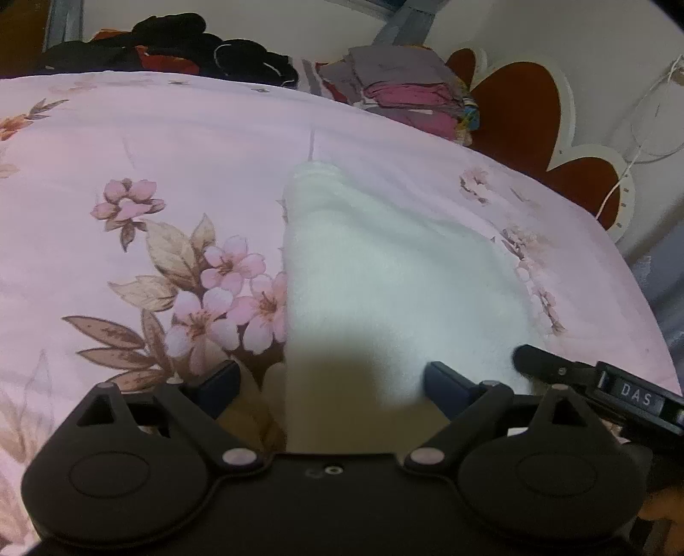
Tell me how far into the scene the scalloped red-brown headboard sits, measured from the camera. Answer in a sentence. The depth is 102.6 centimeters.
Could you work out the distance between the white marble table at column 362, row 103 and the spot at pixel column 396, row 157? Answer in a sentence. There isn't a white marble table in this view.
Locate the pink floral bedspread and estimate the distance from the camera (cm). column 150, row 171, 19.4 centimeters
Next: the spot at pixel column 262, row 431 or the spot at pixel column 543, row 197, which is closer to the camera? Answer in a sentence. It looks like the spot at pixel column 262, row 431 is nearer.
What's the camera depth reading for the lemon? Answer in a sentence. There isn't a lemon in this view.
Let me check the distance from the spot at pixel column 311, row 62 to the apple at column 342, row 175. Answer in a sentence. There isn't an apple in this view.
